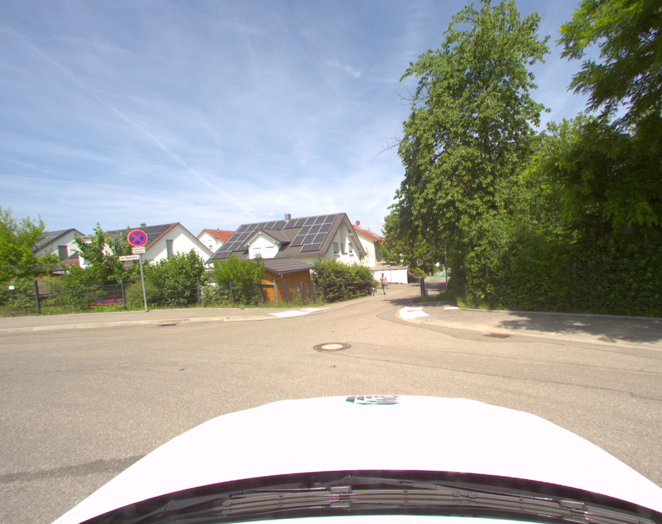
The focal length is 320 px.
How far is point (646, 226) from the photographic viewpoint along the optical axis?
6443 millimetres

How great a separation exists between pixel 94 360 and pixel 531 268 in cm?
1049

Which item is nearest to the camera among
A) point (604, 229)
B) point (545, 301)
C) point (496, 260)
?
point (604, 229)

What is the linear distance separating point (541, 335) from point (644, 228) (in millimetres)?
3658

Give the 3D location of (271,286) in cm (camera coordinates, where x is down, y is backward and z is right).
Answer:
(116, -1573, -273)

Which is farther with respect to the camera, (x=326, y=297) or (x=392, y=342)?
(x=326, y=297)

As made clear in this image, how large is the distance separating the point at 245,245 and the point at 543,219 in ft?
83.1

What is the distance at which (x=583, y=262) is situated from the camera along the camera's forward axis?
787 cm

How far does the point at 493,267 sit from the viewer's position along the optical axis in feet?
32.6

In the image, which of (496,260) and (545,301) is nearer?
(545,301)

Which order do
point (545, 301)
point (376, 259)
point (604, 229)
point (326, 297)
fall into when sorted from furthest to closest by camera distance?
1. point (376, 259)
2. point (326, 297)
3. point (545, 301)
4. point (604, 229)

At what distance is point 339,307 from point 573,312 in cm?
1019

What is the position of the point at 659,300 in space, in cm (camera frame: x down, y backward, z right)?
(87, -662, 759)

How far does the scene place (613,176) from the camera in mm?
7460

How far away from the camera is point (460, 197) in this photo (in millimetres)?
10702

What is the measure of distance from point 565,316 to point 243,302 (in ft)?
38.2

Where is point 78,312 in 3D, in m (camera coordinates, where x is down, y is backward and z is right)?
(1.80, -12.67, -8.90)

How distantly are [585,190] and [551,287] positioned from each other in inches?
116

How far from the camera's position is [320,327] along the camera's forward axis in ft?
29.9

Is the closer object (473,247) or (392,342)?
(392,342)

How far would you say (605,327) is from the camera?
6.32 m

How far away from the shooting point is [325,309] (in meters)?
14.6

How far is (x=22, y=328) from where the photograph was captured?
1022 cm
